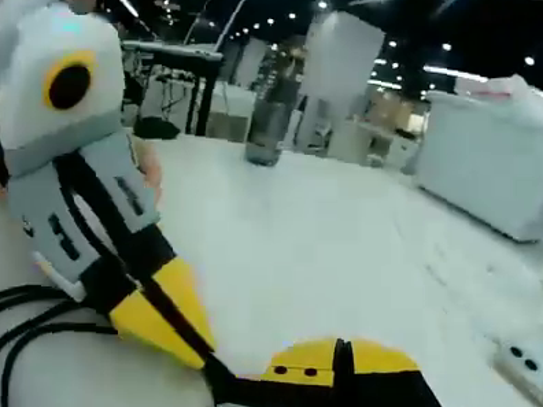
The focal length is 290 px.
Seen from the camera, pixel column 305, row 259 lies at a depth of 0.267 meters.
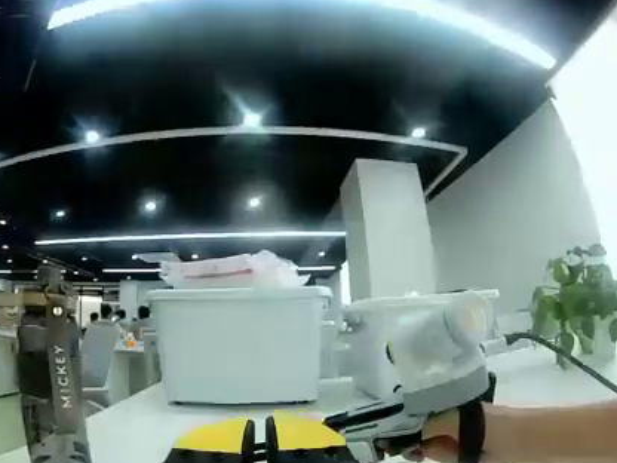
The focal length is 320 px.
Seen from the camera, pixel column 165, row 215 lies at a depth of 4.591 meters.
